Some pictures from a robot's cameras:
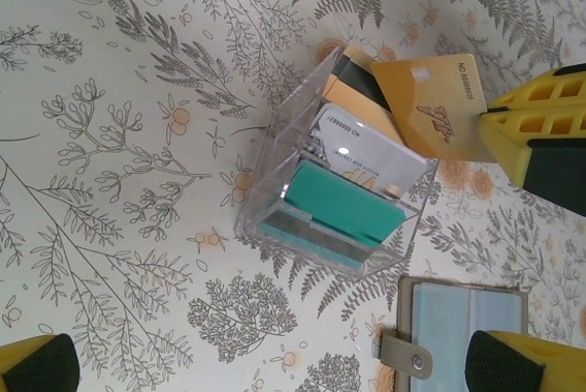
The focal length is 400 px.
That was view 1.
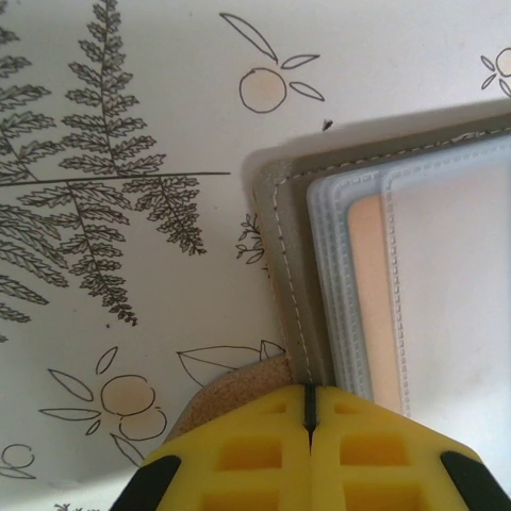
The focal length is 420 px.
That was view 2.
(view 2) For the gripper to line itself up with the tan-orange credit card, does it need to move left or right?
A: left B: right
B: right
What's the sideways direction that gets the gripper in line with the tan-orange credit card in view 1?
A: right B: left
A: right
